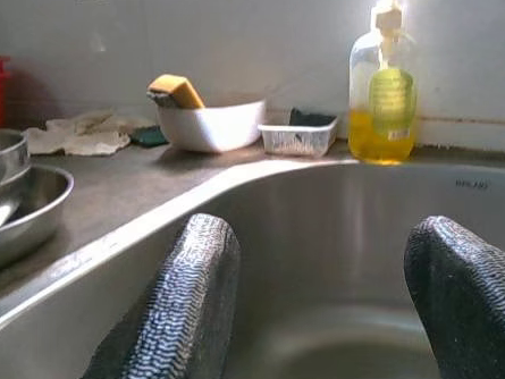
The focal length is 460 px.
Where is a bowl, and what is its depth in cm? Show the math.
Pixel: (220, 128)
Opposite edges: (162, 130), (257, 126)
Apparent span = sqrt((257 - 162)^2 + (130 - 126)^2) = 95 px
Real span ≈ 11.0 cm
Distance from the camera = focal length * real span / apparent span = 460 * 11.0 / 95 = 53.3 cm
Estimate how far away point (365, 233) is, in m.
0.489
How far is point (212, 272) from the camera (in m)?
0.076
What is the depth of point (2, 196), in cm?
29.5
